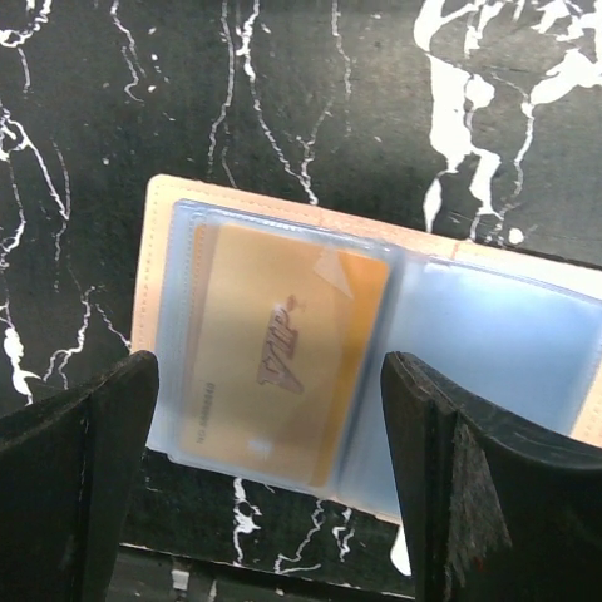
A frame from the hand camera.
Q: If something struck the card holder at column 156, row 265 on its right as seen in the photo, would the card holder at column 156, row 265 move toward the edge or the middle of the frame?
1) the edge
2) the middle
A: 1
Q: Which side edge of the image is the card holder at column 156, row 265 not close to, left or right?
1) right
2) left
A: 1
